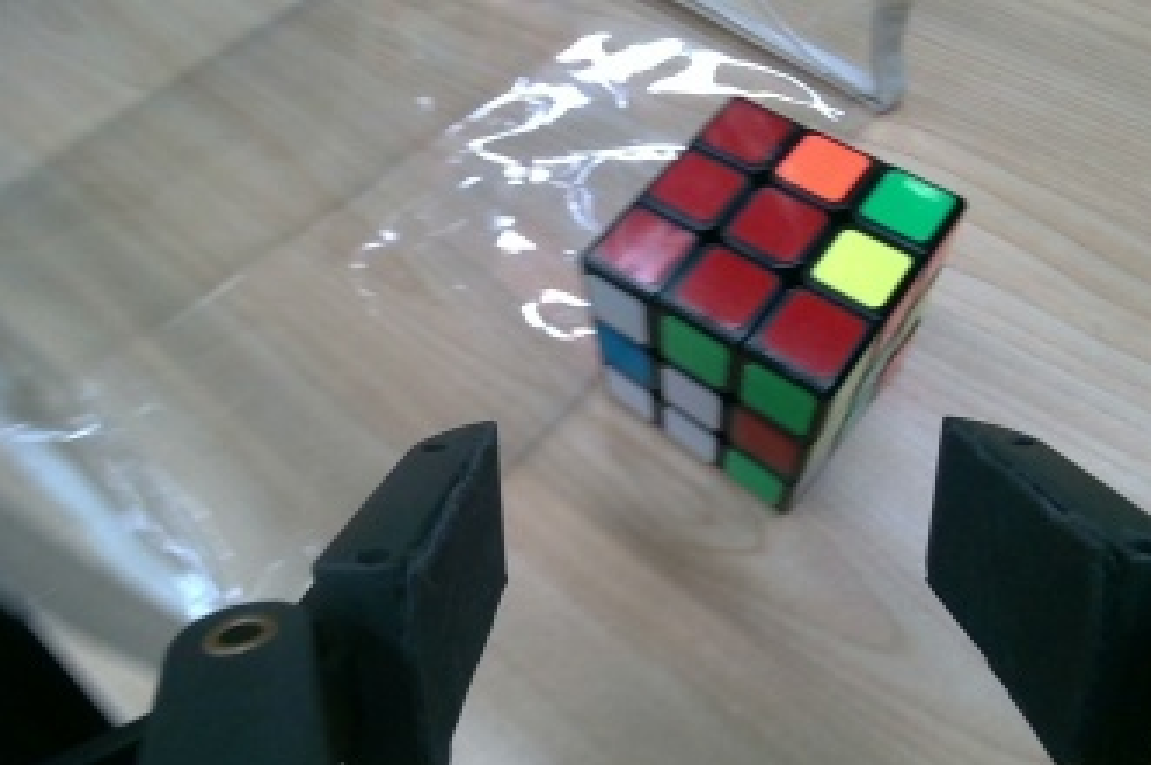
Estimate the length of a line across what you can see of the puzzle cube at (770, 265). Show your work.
Real size ≈ 7.3 cm
Edge pixels: (659, 422), (853, 150)
Apparent size = sqrt((853 - 659)^2 + (422 - 150)^2) = 334 px
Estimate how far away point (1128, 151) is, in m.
0.226
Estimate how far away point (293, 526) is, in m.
0.182
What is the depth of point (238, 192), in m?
0.233
